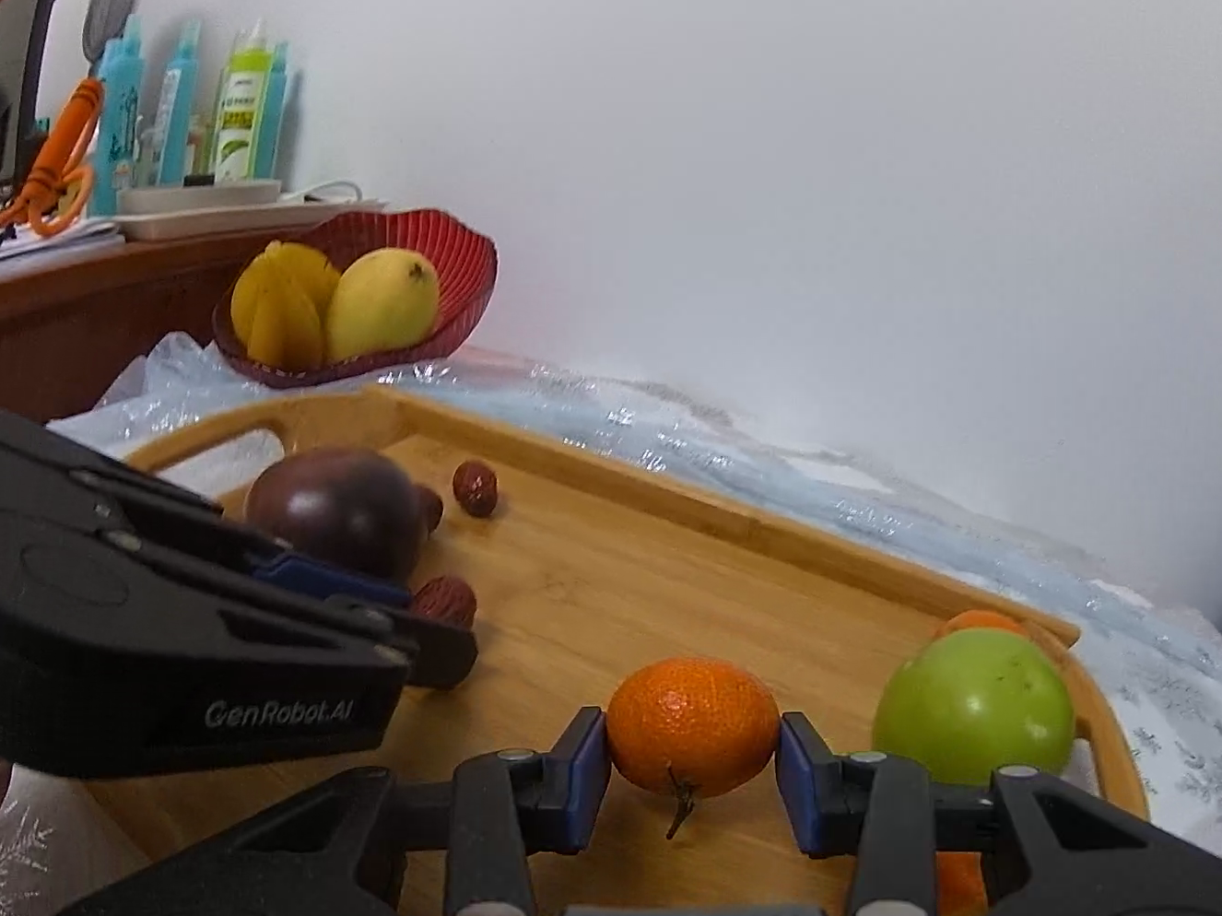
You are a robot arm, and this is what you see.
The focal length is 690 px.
Q: If this photo were rotated 180 degrees, would the green apple end up right of centre?
[A] yes [B] no
A: B
Q: Camera's view: is leftward or rightward the way to push the orange at column 694, row 726 so it ends up touching the green apple?
[A] rightward [B] leftward
A: A
